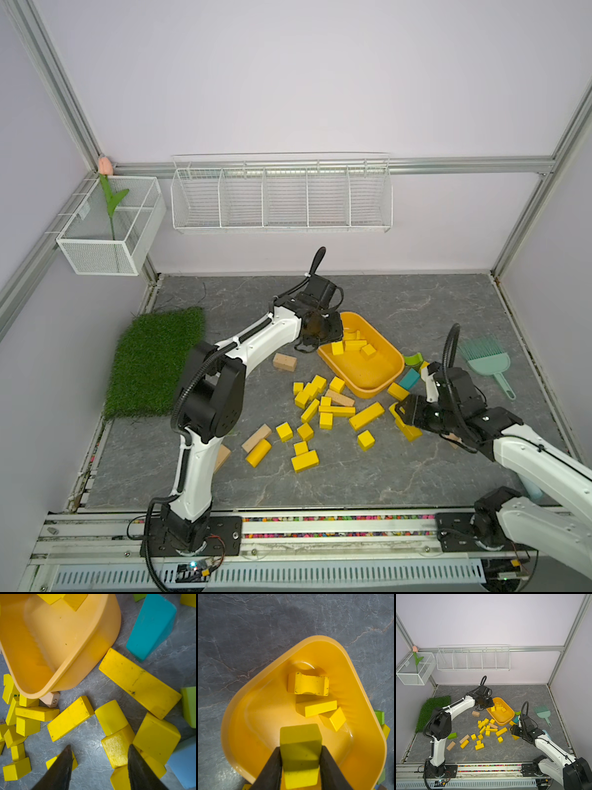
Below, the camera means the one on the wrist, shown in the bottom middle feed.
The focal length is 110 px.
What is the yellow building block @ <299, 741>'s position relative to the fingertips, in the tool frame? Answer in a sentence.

The displacement from the fingertips to the yellow building block @ <299, 741> in the end-effector frame is 0.1 centimeters to the right, 2.5 centimeters up and 1.0 centimeters back.

